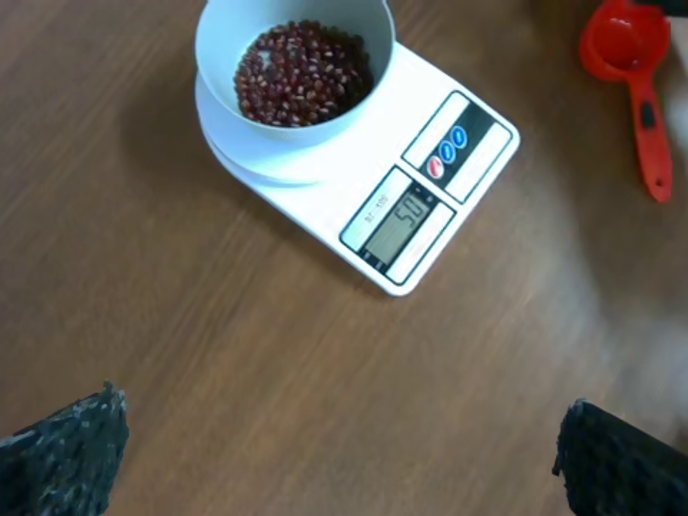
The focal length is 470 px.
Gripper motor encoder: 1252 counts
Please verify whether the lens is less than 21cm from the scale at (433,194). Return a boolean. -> False
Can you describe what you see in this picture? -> A white digital scale holding a pale bowl of dark red kernels sits on a brown wooden surface, with a red measuring spoon off to one side and two dark gripper fingers at the lower edges.
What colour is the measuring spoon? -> The measuring spoon is red.
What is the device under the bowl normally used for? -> Weighing ingredients
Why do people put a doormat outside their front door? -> People use a doormat so that visitors can wipe dirt off their shoes before coming in.
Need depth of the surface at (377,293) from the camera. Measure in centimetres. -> 33.3cm
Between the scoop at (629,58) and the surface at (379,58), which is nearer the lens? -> The surface at (379,58)
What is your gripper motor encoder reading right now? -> 1252 counts
